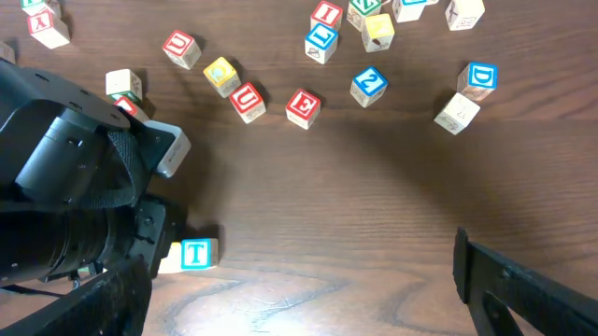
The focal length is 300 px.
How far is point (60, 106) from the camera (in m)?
0.15
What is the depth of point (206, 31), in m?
0.41
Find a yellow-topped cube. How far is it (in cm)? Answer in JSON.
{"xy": [377, 34], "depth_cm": 36.2}
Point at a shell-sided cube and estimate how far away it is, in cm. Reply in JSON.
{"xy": [220, 73], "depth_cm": 35.8}
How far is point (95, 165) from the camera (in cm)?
17.9
